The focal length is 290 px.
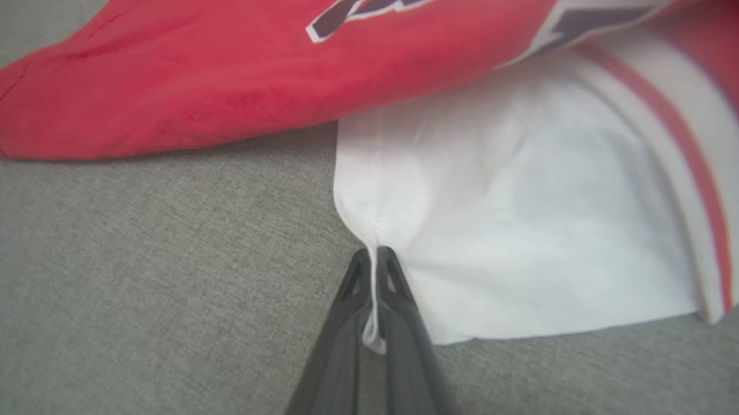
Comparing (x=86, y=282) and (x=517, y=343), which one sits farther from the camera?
(x=86, y=282)

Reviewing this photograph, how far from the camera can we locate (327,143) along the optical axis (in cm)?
10.6

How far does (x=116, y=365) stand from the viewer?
9.8 centimetres

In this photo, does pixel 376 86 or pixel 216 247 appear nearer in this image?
pixel 376 86

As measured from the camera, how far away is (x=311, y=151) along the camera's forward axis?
10.6cm

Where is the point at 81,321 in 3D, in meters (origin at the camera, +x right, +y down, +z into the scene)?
(-0.110, 0.035, 0.104)

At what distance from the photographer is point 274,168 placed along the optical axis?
4.19 inches

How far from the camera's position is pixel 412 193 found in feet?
0.308

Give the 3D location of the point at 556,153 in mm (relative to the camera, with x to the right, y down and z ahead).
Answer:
(58, -24, 87)

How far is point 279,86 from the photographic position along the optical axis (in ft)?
0.277

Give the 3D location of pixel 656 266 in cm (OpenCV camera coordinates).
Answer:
(8.4, 1.1, 8.1)

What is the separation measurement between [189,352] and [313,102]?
3.56 inches

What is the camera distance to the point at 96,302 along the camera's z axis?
4.12 inches

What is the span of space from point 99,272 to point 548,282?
0.159 metres

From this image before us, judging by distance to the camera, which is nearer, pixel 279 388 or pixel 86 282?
pixel 279 388

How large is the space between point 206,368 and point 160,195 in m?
0.069

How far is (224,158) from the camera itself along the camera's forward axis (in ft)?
0.364

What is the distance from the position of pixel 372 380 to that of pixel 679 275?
0.312 feet

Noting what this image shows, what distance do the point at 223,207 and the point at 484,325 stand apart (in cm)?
9.7

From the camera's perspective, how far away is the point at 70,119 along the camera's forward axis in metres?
0.112

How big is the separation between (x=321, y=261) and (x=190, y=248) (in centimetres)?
5.0
